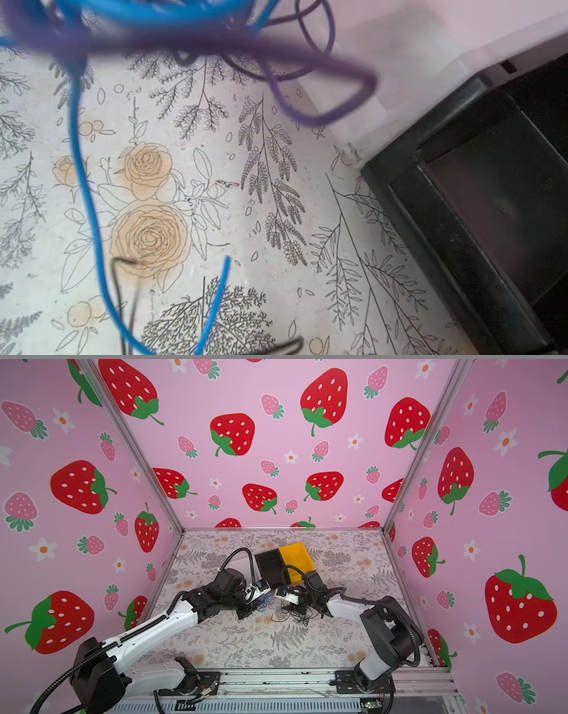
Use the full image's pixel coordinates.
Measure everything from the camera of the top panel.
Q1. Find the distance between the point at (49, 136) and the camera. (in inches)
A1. Close to 7.0 in.

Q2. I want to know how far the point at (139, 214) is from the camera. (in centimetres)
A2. The depth is 16.7 cm.

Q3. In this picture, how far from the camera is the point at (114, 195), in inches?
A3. Close to 6.6 in.

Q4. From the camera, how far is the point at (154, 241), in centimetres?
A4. That's 16.2 cm.

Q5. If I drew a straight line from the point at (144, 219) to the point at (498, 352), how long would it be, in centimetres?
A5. The distance is about 18.0 cm.

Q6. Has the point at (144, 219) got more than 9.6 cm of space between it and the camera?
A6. Yes.

